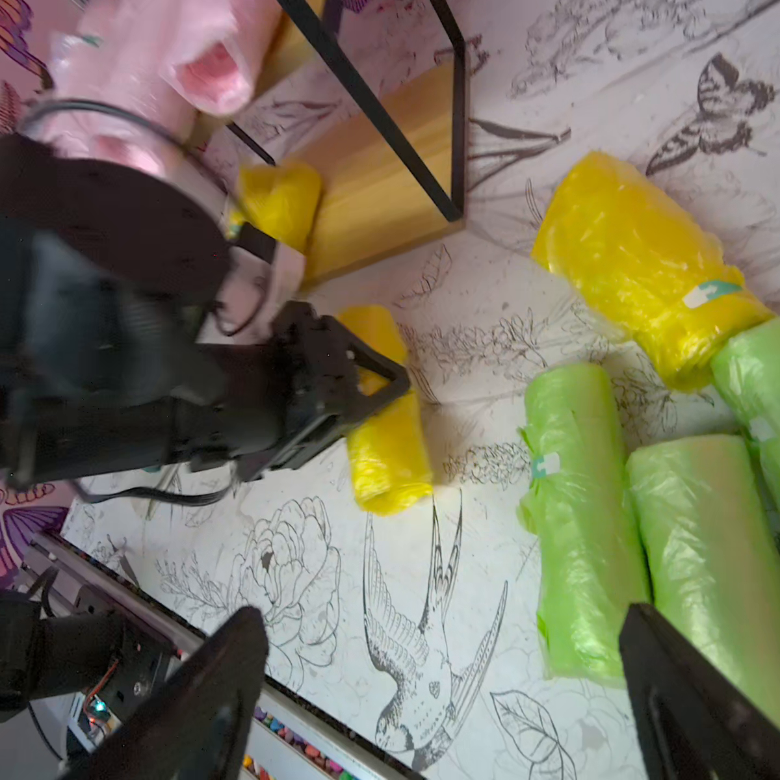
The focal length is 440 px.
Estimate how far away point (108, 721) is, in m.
0.408
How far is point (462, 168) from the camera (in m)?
0.385
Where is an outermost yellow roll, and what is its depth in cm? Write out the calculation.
Pixel: (619, 239)
Edges: (559, 186), (724, 342)
Apparent span = √((724 − 559)² + (342 − 186)²) = 227 px
True span ≈ 13.0 cm
Distance from the camera = focal length × true span ÷ apparent span = 440 × 13.0 ÷ 227 = 25.2 cm
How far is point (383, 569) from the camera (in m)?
0.317
